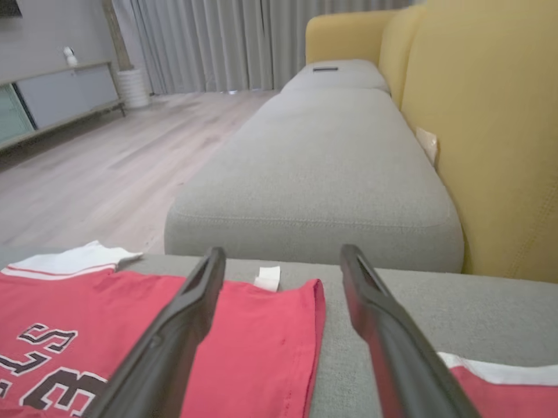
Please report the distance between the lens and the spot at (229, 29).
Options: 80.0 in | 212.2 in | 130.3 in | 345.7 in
130.3 in
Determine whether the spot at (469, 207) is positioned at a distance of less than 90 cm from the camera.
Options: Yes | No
Yes
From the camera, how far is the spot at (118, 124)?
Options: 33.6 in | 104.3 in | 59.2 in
104.3 in
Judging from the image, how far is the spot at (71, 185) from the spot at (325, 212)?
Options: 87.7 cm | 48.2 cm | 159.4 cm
159.4 cm
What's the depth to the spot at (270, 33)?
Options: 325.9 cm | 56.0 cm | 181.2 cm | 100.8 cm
325.9 cm
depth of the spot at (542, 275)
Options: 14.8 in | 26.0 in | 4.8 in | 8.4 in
14.8 in
